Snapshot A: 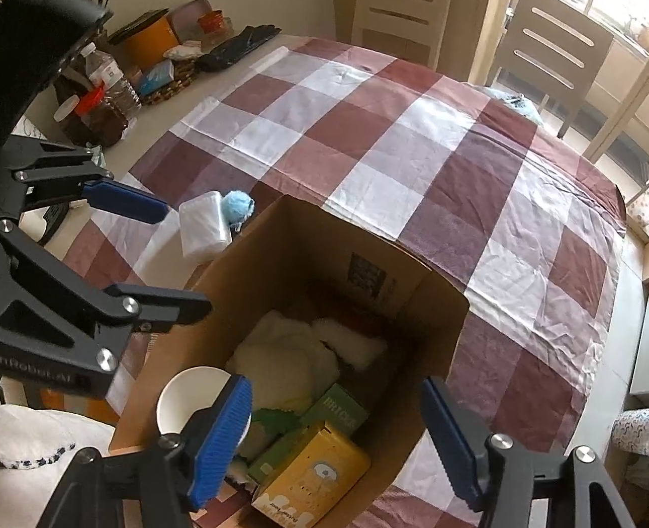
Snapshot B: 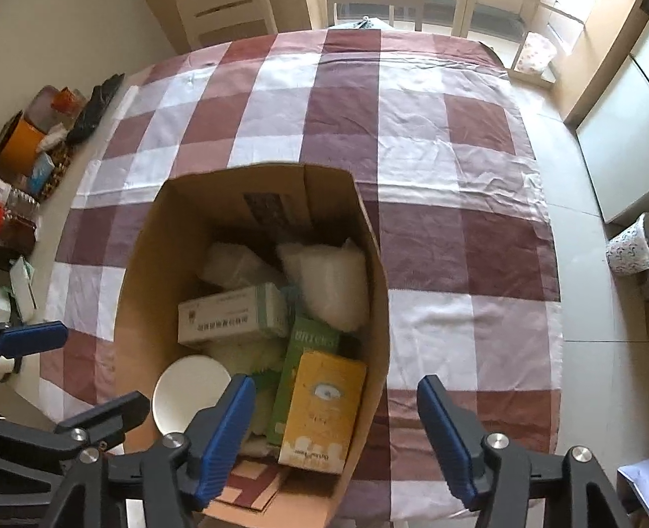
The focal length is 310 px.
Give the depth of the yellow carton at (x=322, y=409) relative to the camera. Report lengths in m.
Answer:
0.180 metres.
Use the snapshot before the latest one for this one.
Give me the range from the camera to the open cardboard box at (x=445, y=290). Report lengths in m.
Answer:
0.174 metres.
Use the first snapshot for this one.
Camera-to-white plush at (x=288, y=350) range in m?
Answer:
0.262 metres.
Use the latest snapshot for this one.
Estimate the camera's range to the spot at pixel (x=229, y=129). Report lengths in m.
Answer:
0.412 metres.
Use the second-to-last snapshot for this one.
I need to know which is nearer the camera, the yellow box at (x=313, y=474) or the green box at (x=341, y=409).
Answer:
The yellow box.
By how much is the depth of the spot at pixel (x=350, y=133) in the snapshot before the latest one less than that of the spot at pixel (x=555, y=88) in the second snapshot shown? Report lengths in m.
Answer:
0.746 metres.
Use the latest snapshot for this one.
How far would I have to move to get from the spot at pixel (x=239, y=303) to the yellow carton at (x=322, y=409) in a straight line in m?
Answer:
0.099 metres.
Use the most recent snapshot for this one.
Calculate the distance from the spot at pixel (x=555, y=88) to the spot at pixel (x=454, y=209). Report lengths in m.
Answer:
1.713 metres.
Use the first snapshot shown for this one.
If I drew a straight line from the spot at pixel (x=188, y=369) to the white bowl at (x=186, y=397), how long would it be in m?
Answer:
0.022 metres.
